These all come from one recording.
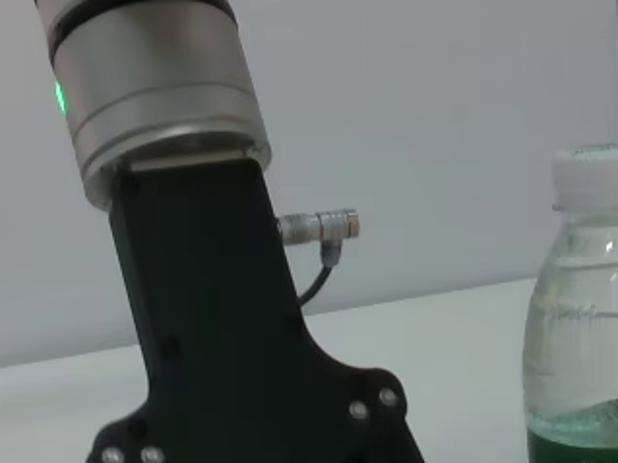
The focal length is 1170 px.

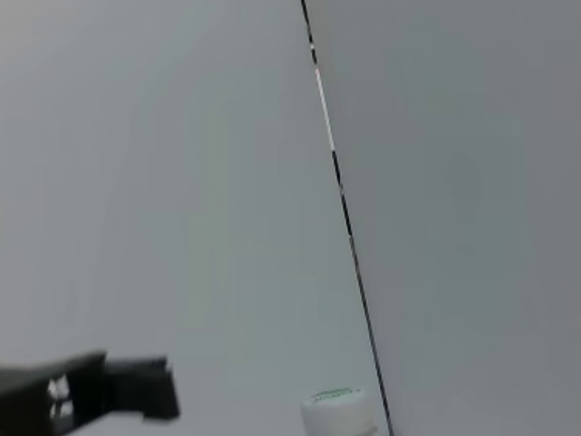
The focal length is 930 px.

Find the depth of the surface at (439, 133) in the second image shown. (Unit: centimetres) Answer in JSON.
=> {"result_cm": 84.5}
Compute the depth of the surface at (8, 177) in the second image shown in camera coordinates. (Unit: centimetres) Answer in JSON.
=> {"result_cm": 88.6}
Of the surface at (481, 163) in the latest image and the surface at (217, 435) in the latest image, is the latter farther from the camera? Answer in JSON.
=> {"result": true}
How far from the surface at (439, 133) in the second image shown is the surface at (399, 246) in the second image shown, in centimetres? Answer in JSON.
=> {"result_cm": 14.6}
